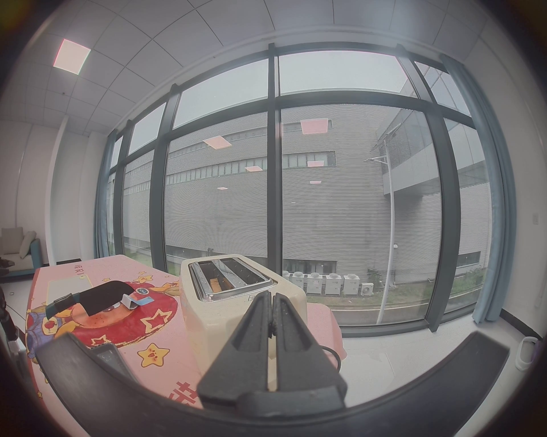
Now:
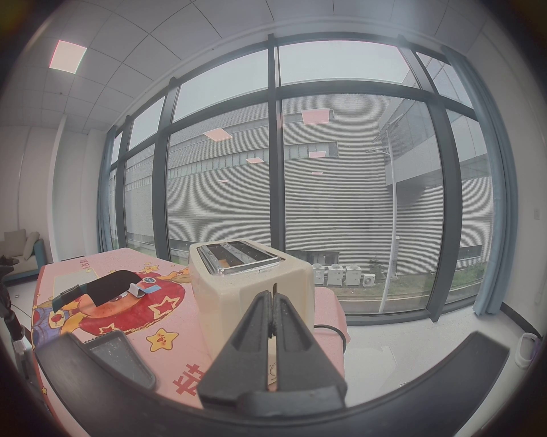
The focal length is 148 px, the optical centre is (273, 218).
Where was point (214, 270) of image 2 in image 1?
[203, 294]
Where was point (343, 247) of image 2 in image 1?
[341, 256]
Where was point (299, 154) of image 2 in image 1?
[297, 163]
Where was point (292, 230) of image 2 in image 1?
[289, 239]
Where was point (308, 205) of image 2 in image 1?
[305, 214]
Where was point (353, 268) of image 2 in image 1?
[351, 278]
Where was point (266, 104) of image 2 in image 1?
[265, 113]
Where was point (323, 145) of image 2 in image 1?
[321, 154]
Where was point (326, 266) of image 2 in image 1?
[324, 275]
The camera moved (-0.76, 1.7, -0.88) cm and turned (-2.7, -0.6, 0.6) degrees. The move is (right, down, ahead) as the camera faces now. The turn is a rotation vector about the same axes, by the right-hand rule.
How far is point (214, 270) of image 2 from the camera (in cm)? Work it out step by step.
Same point in image 1: (203, 294)
Lens distortion: too large to triangulate
Estimated depth ≈ 15.2 cm
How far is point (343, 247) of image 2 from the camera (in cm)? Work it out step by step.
Same point in image 1: (341, 256)
Lens distortion: small
Corrected for the turn = (341, 256) rotated by (2.7, 0.6, -0.6) degrees = (342, 248)
Shift in x = 342 - 343 = -1 px, too small to triangulate
Estimated depth ≈ 101.7 cm
